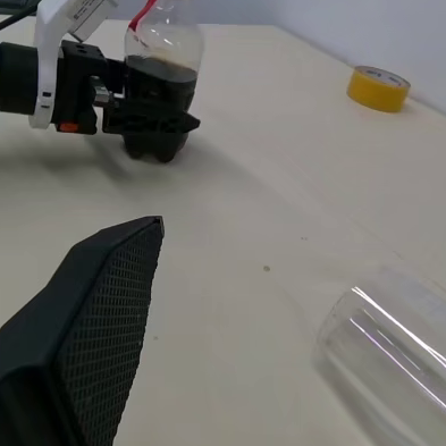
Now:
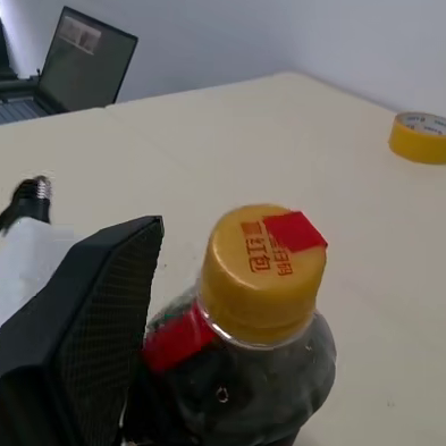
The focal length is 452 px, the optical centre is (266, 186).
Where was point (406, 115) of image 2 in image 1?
[365, 68]
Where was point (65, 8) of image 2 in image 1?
out of view
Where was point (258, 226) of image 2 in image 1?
moved
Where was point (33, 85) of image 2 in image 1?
[20, 4]
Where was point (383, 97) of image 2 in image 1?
[349, 56]
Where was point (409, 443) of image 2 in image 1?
[322, 267]
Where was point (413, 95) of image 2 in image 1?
[376, 57]
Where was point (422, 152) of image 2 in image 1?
[375, 99]
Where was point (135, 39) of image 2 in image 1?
out of view
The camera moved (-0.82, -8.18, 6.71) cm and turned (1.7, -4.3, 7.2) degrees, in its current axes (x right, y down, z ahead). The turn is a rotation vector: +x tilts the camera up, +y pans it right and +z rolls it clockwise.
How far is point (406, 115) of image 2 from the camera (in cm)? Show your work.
Match in image 1: (365, 68)
Lens distortion: small
With the camera's turn undone = (365, 68) rotated by (-1.7, 4.3, -7.2) degrees = (385, 66)
Parallax in y = 66 - 115 = -49 px
Pixels from centre = 66 - 186 = -120 px
Depth = (focal length * move down - pixels from centre * move ahead) / parallax = (452 * (-8.18) - (-120) * 6.71) / (-49) = (-3697.36 - (-805.2)) / (-49) = -2892.16 / (-49) = 59.0 cm
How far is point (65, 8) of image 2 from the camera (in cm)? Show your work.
Match in image 1: out of view, so can't triangulate
Depth ~ 93.0 cm
